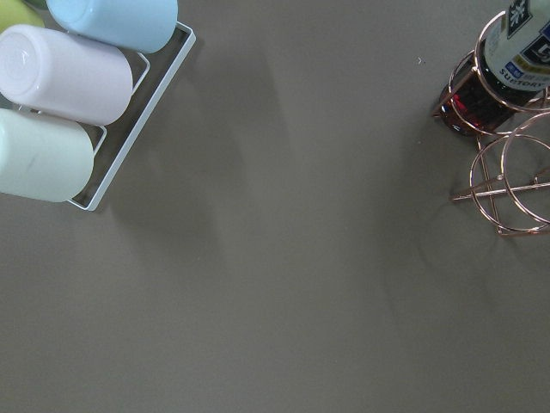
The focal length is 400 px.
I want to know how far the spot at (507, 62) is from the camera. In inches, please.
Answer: Its depth is about 11.4 in.
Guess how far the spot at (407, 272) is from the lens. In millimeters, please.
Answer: 398 mm or so.
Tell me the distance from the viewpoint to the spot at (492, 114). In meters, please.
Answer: 0.349 m or so.
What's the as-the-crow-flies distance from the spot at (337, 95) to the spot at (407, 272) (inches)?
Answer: approx 7.8 in
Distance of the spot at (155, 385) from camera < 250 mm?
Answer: No.
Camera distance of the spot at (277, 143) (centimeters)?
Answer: Depth: 42.6 cm.
